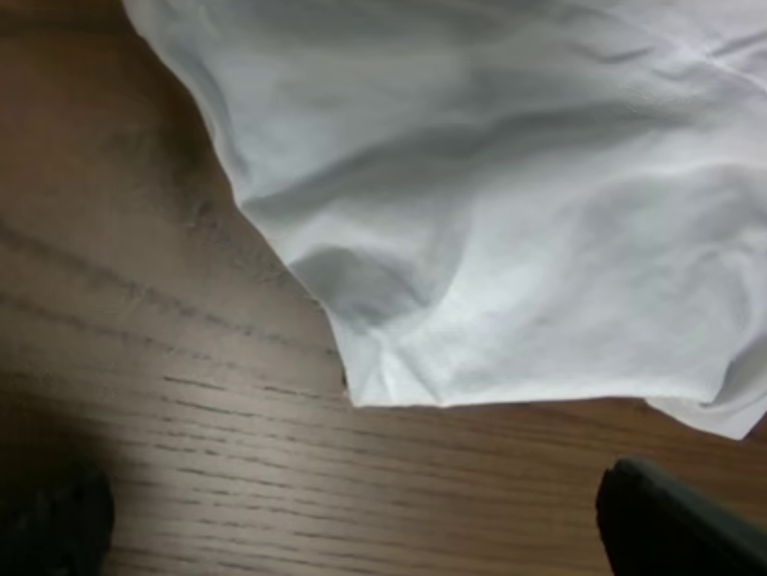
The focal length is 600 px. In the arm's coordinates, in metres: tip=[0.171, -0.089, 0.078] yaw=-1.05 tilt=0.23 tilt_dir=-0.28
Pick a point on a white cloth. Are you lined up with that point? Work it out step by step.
White cloth: at (580, 149)
Where the gripper would land: (305, 301)
Offset right in the image: about 0.080 m
Offset up in the image: about 0.047 m
Image right, in the arm's axes = (cos(yaw), sin(yaw)) = (cos(-1.05), sin(-1.05)) = (0.498, -0.867)
Image up, in the arm's axes = (-sin(yaw), cos(yaw)) = (0.867, 0.498)
Move = offset right * image right + offset up * image up = 0.080 * (0.498, -0.867) + 0.047 * (0.867, 0.498) = (0.081, -0.046) m
Goal = tip + move = (0.171, -0.089) + (0.081, -0.046) = (0.252, -0.135) m
Length of the move = sqrt(0.081^2 + (-0.046)^2) = 0.093 m
Lined up (within 0.02 m)? 0.093 >= 0.02, so no
